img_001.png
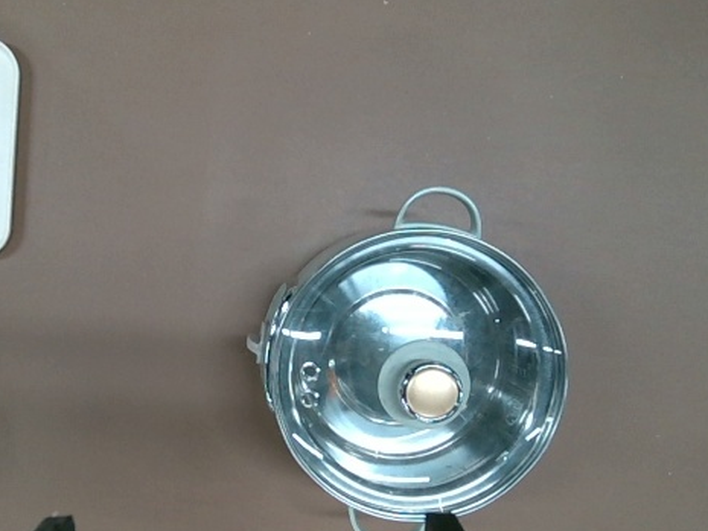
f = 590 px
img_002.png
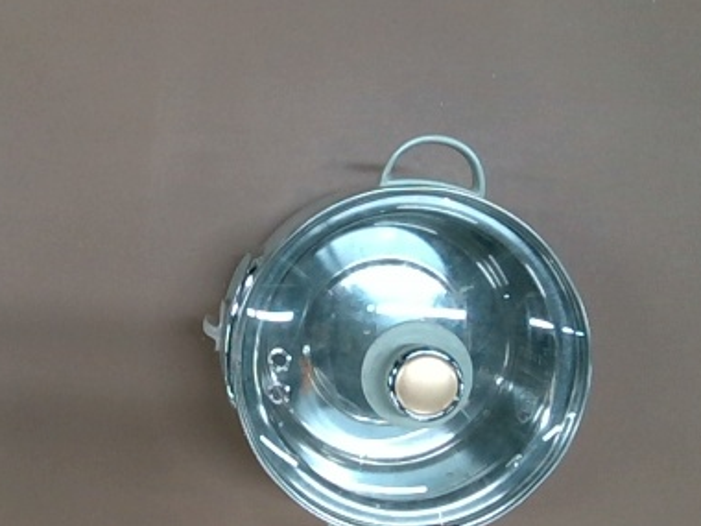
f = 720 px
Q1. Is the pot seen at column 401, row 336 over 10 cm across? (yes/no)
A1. yes

